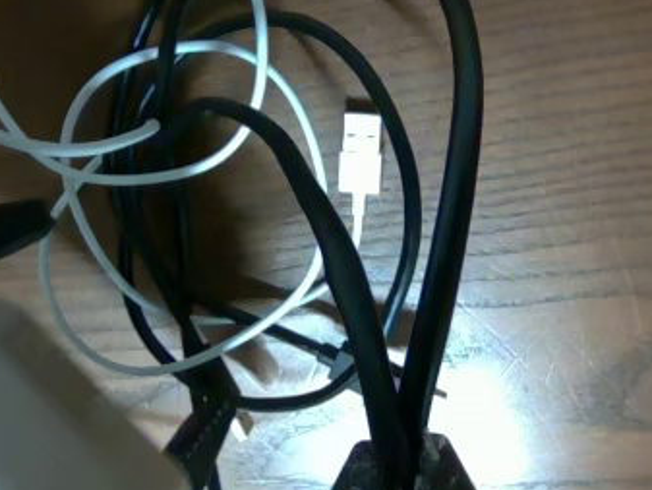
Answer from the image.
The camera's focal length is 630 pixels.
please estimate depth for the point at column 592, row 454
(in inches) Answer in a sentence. From the lens, the point at column 592, row 454 is about 9.0 inches away.
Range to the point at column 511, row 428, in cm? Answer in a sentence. Along the camera's viewing axis, the point at column 511, row 428 is 22.9 centimetres out.
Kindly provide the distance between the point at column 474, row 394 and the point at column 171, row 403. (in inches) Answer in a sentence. The Euclidean distance from the point at column 474, row 394 to the point at column 171, row 403 measures 4.6 inches.
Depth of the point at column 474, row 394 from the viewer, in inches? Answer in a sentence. The point at column 474, row 394 lies at roughly 8.9 inches from the camera.
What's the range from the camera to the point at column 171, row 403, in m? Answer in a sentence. The range from the camera to the point at column 171, row 403 is 0.246 metres.
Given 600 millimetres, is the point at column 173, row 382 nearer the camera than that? Yes.
